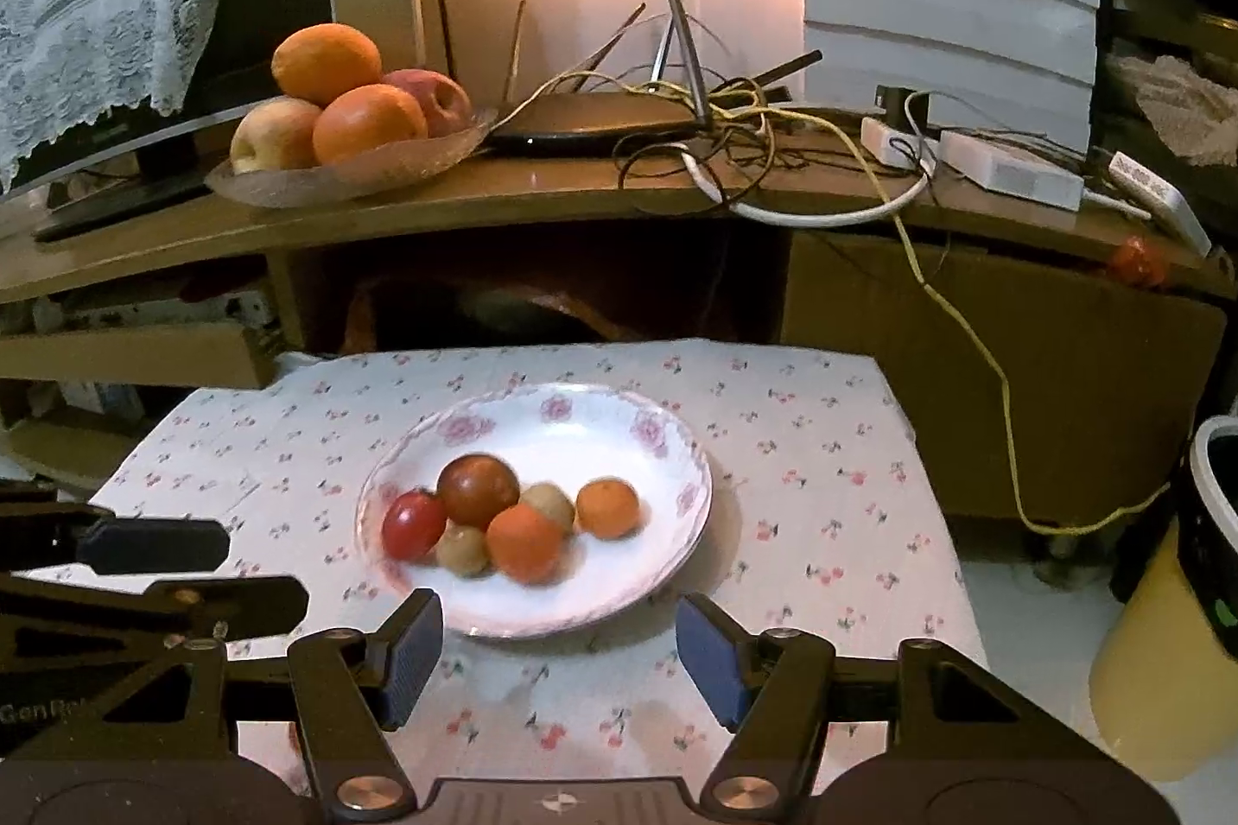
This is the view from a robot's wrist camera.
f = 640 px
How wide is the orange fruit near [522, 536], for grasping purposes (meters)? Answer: 0.037
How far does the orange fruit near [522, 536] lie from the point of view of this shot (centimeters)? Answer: 29.5
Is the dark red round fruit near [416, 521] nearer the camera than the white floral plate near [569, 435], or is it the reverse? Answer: dark red round fruit
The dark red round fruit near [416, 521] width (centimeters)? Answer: 2.9
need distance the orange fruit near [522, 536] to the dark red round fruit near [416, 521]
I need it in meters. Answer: 0.054
